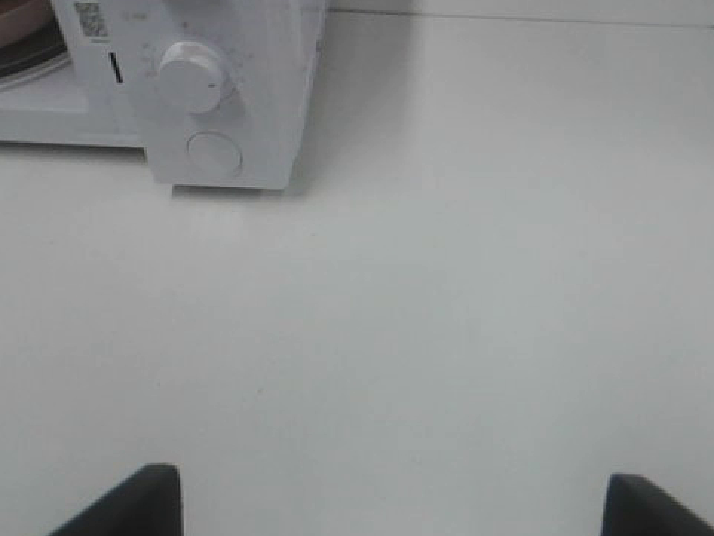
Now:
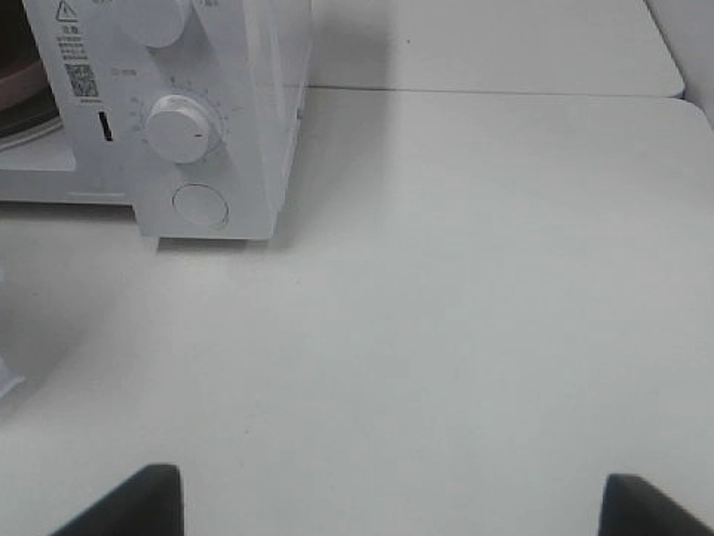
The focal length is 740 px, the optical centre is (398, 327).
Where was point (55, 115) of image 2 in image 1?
[63, 50]
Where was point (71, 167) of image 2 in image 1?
[83, 108]
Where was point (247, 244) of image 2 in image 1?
[262, 192]
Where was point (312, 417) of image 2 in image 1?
[327, 378]
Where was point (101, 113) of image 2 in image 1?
[111, 54]
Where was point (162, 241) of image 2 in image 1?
[176, 188]
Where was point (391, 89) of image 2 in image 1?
[415, 14]
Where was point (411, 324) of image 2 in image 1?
[429, 281]
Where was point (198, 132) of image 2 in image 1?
[211, 82]
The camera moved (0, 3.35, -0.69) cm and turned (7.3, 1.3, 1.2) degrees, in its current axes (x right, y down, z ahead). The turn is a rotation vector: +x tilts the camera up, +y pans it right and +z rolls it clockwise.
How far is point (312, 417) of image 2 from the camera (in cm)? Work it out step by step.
Same point in image 1: (327, 378)
Lens distortion: small
Without the rotation = (327, 378) rotated by (-7.3, -1.3, -1.2) degrees = (311, 476)
Shift in y = 476 - 417 = 59 px
Pixels from centre = 476 - 327 = 149 px
Depth = (focal length * move down - pixels from centre * move ahead) / shift = (740 * 3.35 - 149 * (-0.69)) / 59 = (2479 - (-102.81)) / 59 = 2581.81 / 59 = 43.8 cm
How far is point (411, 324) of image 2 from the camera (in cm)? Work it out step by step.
Same point in image 1: (429, 281)
Lens distortion: small
Without the rotation = (429, 281) rotated by (-7.3, -1.3, -1.2) degrees = (412, 375)
Shift in y = 375 - 324 = 51 px
Pixels from centre = 375 - 327 = 48 px
Depth = (focal length * move down - pixels from centre * move ahead) / shift = (740 * 3.35 - 48 * (-0.69)) / 51 = (2479 - (-33.12)) / 51 = 2512.12 / 51 = 49.3 cm
